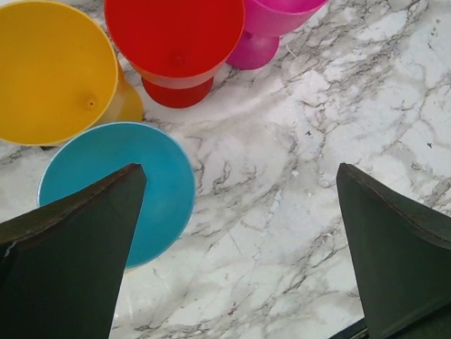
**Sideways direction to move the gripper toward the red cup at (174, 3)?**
Left

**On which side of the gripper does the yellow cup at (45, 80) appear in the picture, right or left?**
Left

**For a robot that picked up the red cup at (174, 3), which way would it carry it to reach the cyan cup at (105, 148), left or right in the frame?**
Left

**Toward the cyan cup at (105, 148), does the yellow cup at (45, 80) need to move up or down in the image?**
Down

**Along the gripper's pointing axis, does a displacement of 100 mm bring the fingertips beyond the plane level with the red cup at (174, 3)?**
No

